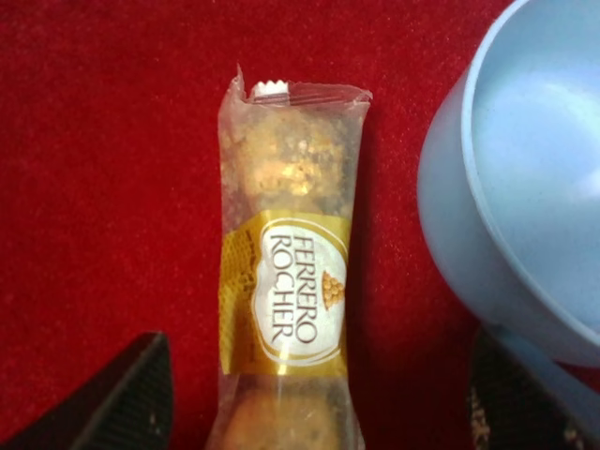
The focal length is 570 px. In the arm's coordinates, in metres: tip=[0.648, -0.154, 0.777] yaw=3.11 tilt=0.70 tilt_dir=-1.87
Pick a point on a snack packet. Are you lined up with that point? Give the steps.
Snack packet: at (285, 282)
Going straight down, the gripper lands at: (301, 369)
Offset right in the picture: about -0.005 m
Offset up in the picture: about 0.022 m
Picture right, in the arm's axes = (cos(yaw), sin(yaw)) = (cos(3.11), sin(3.11)) = (-1.000, 0.032)
Picture up, in the arm's axes = (-sin(yaw), cos(yaw)) = (-0.032, -1.000)
Move = offset right * picture right + offset up * picture up = -0.005 * (-1.000, 0.032) + 0.022 * (-0.032, -1.000) = (0.004, -0.022) m
Goal = tip + move = (0.648, -0.154) + (0.004, -0.022) = (0.652, -0.176) m
Length of the move = sqrt(0.004^2 + (-0.022)^2) = 0.022 m
Lined up (within 0.02 m)? 0.022 >= 0.02, so no
